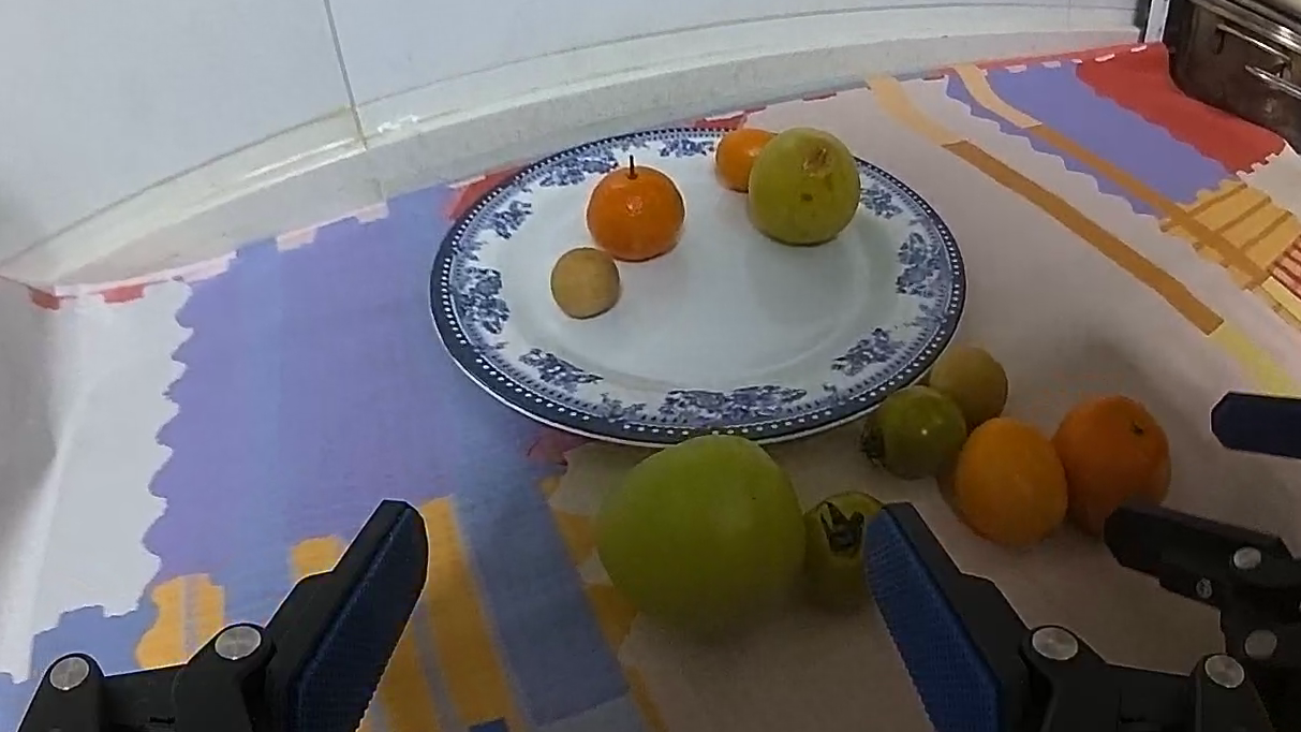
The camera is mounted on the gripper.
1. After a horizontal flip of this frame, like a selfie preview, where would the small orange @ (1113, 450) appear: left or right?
left
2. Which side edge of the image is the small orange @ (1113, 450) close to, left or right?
right
